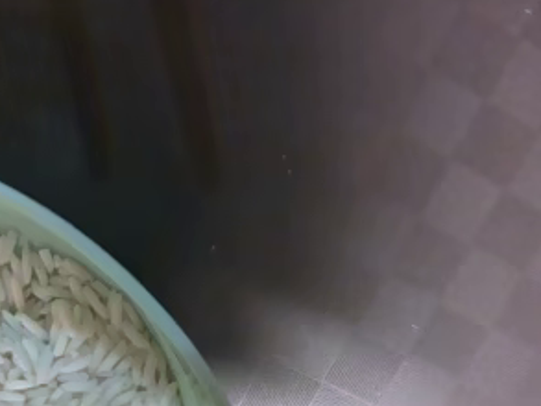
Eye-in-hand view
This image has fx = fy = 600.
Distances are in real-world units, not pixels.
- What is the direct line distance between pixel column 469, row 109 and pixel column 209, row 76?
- Close to 4.9 cm.
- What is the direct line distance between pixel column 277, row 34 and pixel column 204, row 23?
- Close to 1.3 cm.
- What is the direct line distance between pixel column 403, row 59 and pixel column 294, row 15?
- Close to 2.2 cm.
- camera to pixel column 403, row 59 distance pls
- That's 11.5 cm.
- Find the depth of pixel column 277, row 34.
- I'd say 11.1 cm.
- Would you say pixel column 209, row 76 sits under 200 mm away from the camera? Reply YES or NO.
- YES
